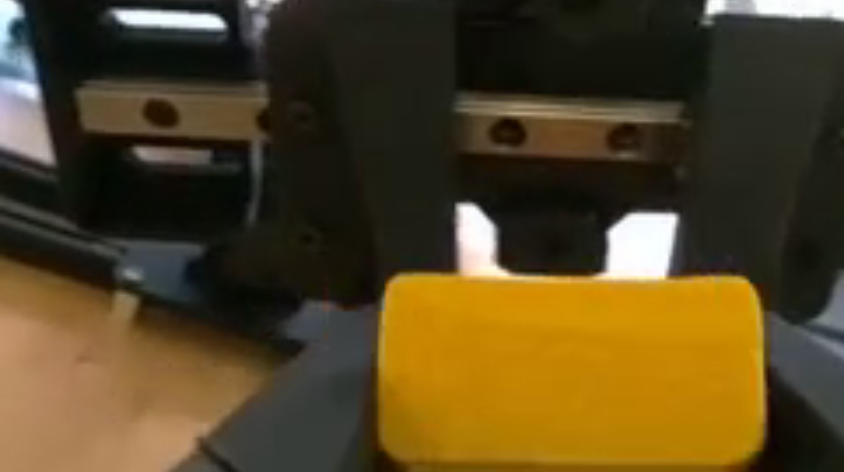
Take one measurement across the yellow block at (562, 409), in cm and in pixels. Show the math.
Physical size ≈ 2.9 cm
Opposite edges: (379, 409), (761, 409)
Size in the image = 761 - 379 = 382 px
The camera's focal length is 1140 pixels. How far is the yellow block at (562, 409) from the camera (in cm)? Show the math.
Distance = focal length · physical size / size in the image = 1140 · 2.9 / 382 = 8.7 cm
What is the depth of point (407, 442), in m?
0.085
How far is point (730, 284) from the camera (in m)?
0.086
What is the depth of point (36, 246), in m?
0.597
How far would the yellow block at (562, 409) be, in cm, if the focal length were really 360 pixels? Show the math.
Distance = focal length · physical size / size in the image = 360 · 2.9 / 382 = 2.7 cm
